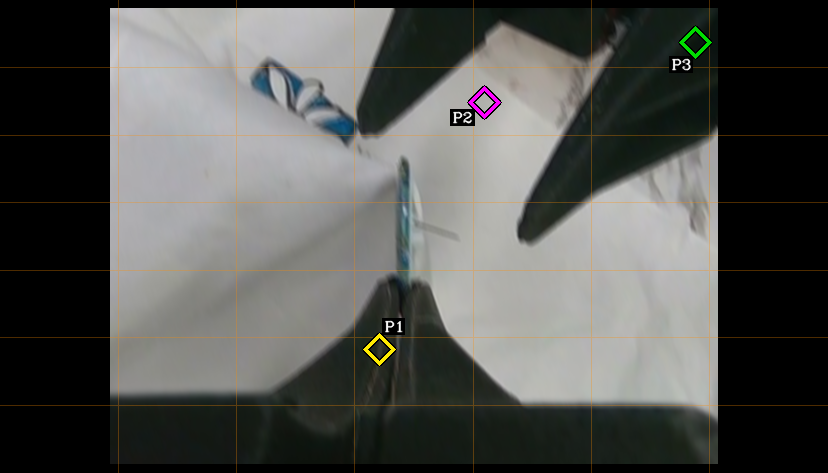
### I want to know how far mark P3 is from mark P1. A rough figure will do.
12 cm.

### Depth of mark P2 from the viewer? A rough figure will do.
44 cm.

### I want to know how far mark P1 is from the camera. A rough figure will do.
10 cm.

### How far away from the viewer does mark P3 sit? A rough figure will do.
15 cm.

